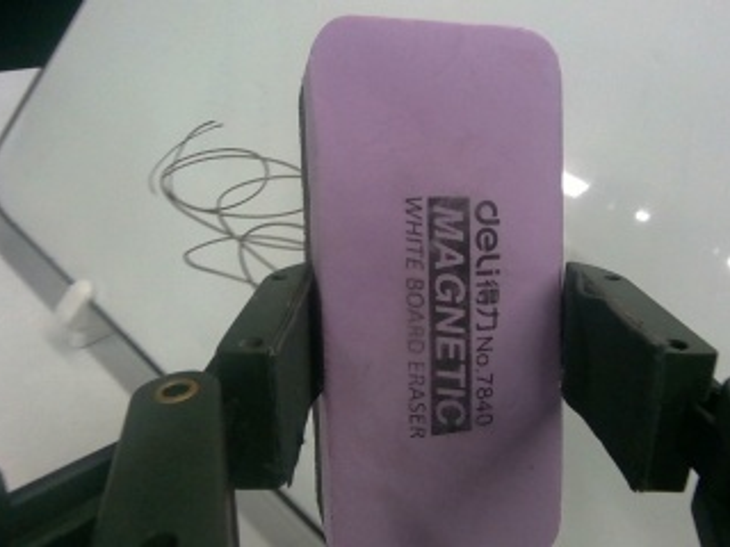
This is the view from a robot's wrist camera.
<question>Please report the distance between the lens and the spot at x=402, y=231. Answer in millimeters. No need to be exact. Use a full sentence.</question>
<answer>From the lens, the spot at x=402, y=231 is about 84 mm away.</answer>
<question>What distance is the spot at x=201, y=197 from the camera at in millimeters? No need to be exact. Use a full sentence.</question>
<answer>The spot at x=201, y=197 is at a depth of 222 mm.</answer>
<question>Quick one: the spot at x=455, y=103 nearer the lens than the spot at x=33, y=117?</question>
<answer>yes</answer>
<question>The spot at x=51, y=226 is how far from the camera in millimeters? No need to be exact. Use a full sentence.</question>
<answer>The spot at x=51, y=226 appears at a camera distance of 258 mm.</answer>
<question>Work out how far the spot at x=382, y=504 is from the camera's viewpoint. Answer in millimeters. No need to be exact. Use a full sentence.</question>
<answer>The spot at x=382, y=504 has a depth from the camera of 84 mm.</answer>
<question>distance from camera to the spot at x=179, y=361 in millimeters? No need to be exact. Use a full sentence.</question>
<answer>In this image, the depth of the spot at x=179, y=361 is roughly 211 mm.</answer>
